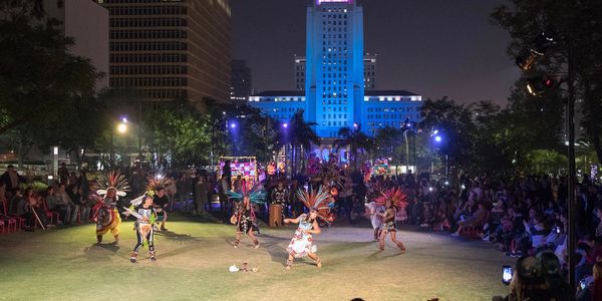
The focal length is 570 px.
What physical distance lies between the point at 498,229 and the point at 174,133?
42.0 metres

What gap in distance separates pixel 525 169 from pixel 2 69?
32.7 metres

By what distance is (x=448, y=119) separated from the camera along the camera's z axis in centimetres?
4725

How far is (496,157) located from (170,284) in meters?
27.5

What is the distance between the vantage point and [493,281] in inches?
483

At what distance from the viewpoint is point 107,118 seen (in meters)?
44.2

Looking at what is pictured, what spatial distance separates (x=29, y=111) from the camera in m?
19.1

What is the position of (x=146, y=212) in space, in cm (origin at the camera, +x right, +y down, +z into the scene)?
(-385, 154, 1434)

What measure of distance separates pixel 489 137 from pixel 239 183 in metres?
24.2

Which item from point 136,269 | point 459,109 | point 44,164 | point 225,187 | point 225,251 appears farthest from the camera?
point 44,164

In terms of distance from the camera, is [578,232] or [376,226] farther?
[376,226]

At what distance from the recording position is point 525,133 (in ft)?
96.2

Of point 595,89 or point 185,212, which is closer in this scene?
point 595,89

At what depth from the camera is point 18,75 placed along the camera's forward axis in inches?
736

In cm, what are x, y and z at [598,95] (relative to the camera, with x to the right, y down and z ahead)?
(991, -182, 1909)

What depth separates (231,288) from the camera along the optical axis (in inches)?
447

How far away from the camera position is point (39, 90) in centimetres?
1927

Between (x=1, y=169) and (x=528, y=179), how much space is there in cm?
3940

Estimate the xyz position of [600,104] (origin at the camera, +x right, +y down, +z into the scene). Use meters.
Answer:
(10.24, -1.56, 19.61)

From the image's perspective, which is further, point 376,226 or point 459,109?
point 459,109

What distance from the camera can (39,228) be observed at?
2025 cm

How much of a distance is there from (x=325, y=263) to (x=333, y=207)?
9789 mm

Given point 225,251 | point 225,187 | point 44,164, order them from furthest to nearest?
point 44,164, point 225,187, point 225,251
